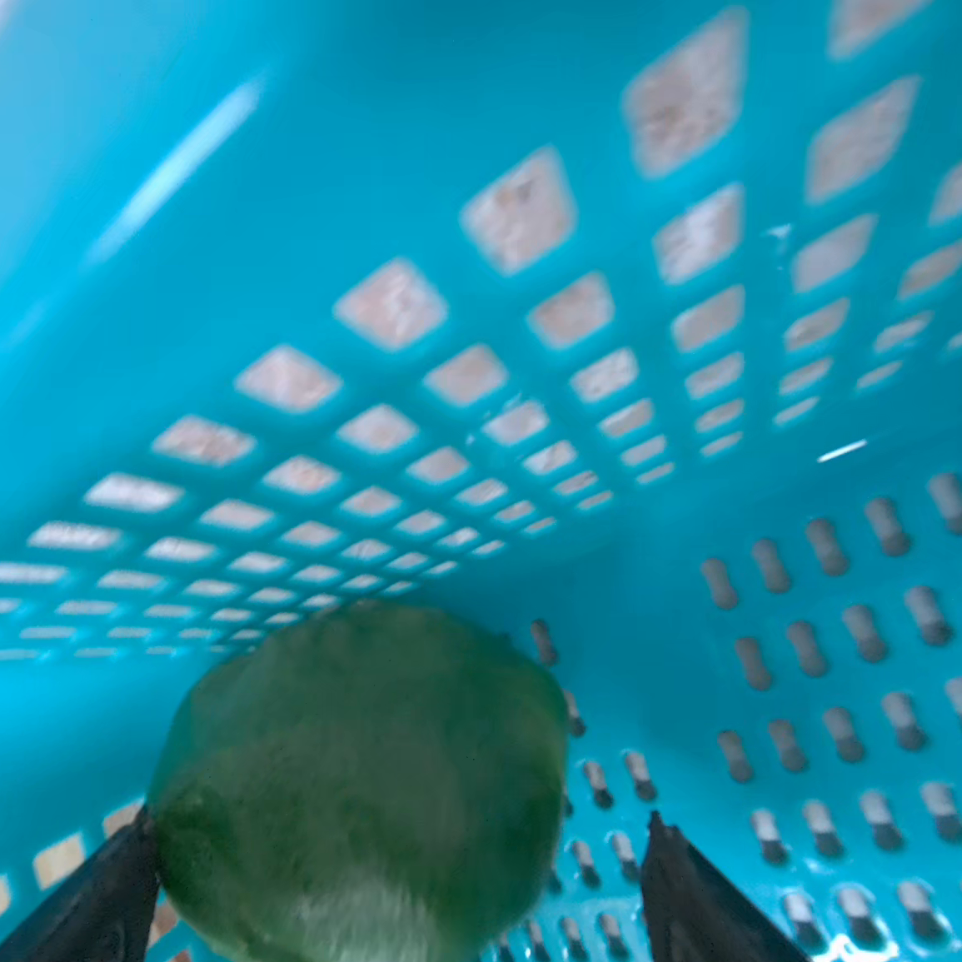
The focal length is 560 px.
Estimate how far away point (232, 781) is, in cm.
8.9
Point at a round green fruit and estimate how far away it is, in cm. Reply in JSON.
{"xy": [359, 796], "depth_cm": 8.9}
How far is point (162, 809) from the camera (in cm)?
9.2
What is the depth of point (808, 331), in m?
0.065
